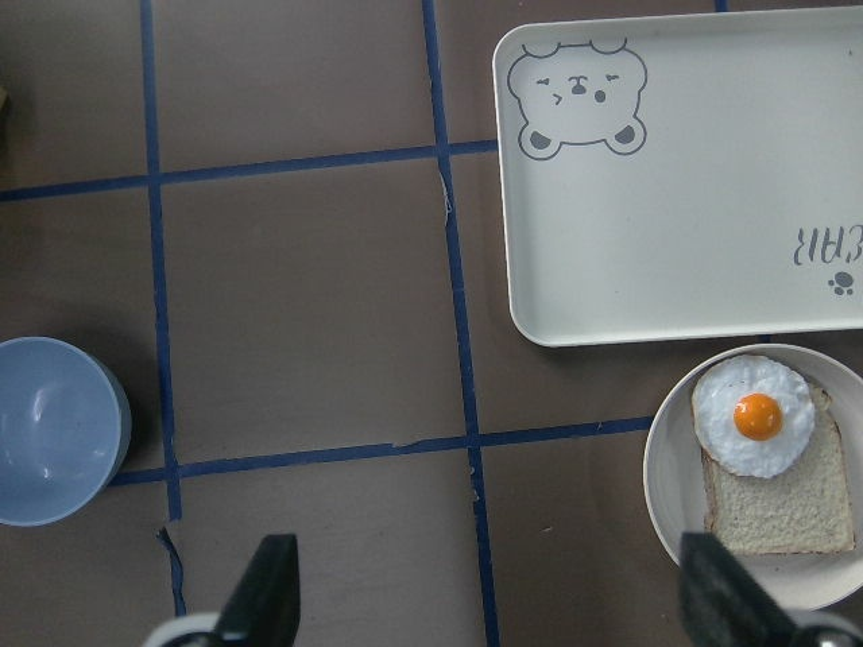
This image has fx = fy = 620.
(1) Pulling the egg seen at column 753, row 410 toward the side edge of the photo it's closest to: left or right? Answer in JSON.
Solution: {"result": "right"}
(2) If the camera swivels sideways, in which direction, right or left, is the egg seen at column 753, row 410 lost before it is ever centred? Answer in JSON.
Solution: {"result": "left"}
